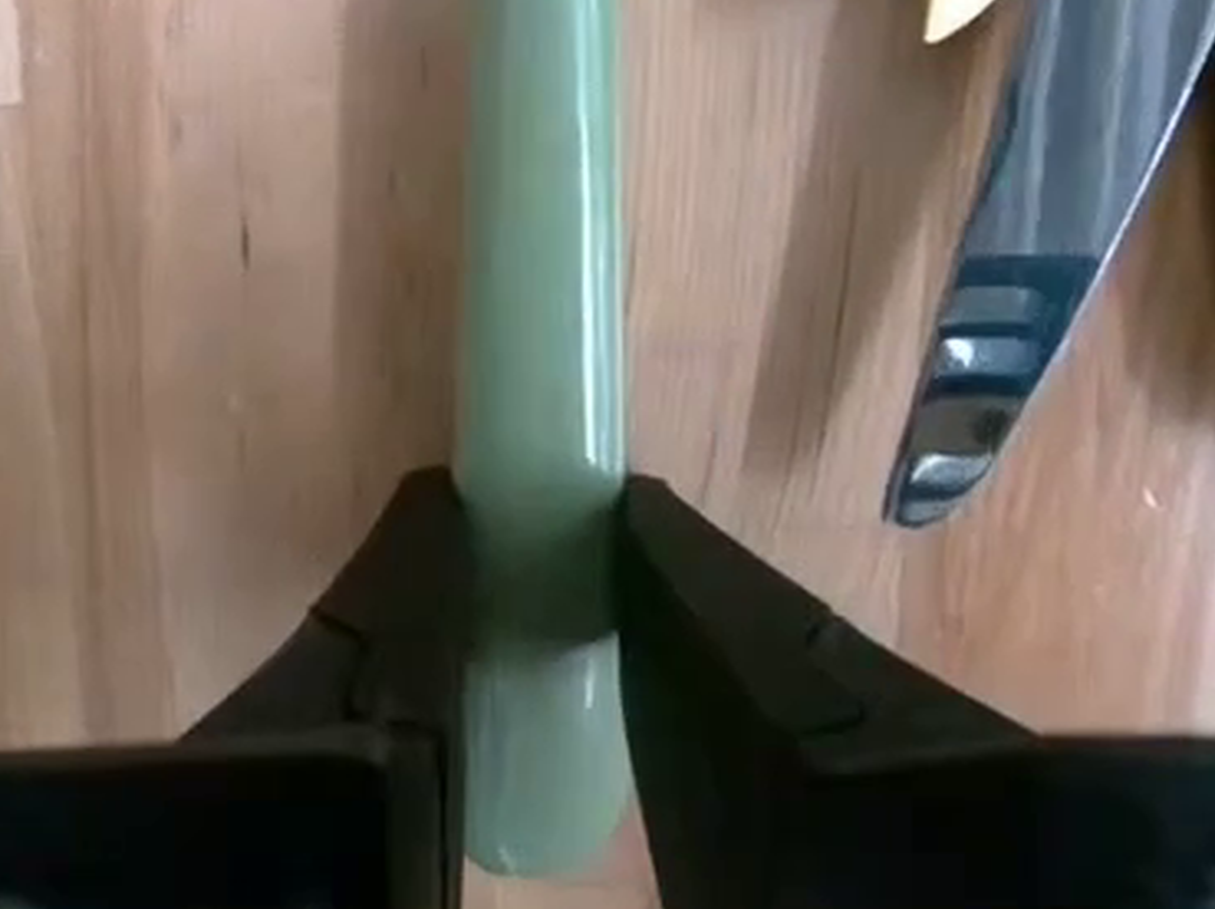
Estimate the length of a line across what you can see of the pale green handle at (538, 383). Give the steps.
True span ≈ 1.4 cm
Edges: (461, 384), (623, 382)
Apparent span = √((623 − 461)² + (384 − 382)²) = 162 px
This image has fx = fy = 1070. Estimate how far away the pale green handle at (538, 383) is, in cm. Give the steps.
Distance from the camera = focal length × true span ÷ apparent span = 1070 × 1.4 ÷ 162 = 9.2 cm
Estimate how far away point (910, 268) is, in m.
0.10
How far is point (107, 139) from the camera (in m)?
0.09
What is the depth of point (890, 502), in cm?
9.7
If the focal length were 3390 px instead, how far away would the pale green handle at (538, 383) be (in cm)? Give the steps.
Distance from the camera = focal length × true span ÷ apparent span = 3390 × 1.4 ÷ 162 = 29.3 cm
